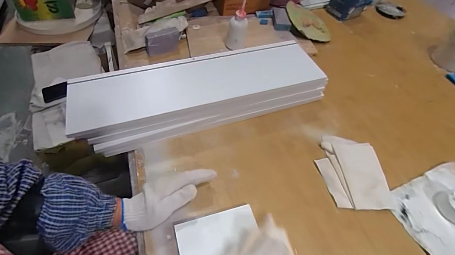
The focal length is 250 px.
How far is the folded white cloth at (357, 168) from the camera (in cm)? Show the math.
Endpoints: (335, 136), (366, 210)
Physical size ≈ 16.9 cm
Size in the image = √((366 − 335)² + (210 − 136)²) = 80 px
Depth = focal length × physical size / size in the image = 250 × 16.9 / 80 = 52.8 cm
